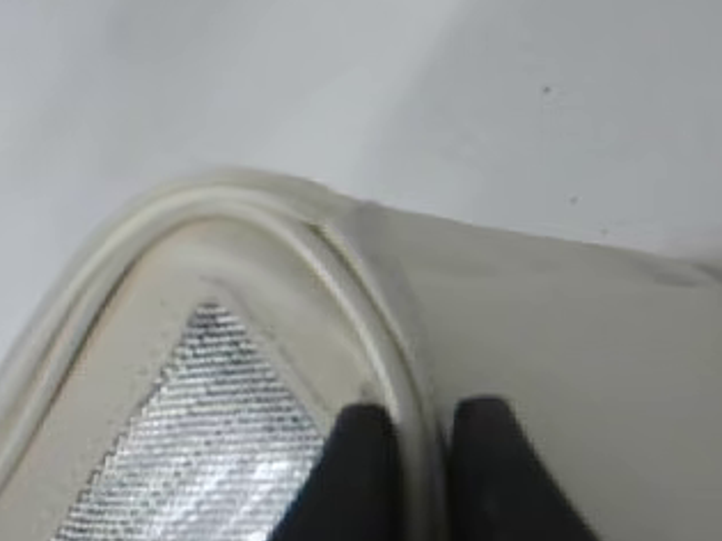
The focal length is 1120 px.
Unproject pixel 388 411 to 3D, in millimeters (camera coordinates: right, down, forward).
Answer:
(3, 14, 111)

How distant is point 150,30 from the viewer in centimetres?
38.0

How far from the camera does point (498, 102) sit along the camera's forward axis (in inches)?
10.94

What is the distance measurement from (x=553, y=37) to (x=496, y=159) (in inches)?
1.31

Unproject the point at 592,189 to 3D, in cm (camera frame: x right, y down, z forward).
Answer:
(5.4, -1.9, 25.9)

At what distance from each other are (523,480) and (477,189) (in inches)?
7.53

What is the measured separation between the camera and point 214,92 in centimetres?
35.7

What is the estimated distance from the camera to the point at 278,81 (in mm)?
336

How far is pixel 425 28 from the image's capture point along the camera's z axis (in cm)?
29.4

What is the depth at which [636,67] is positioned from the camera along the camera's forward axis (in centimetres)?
25.0

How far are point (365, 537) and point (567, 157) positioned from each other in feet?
0.617

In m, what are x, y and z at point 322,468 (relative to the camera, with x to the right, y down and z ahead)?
(-0.003, 0.017, 0.100)

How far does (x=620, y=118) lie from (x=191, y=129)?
16.0 centimetres

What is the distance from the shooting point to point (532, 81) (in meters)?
0.270

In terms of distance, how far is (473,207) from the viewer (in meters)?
0.284

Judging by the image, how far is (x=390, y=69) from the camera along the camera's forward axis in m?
0.304

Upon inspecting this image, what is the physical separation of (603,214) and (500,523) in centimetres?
17.7

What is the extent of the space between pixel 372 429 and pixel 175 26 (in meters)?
0.287
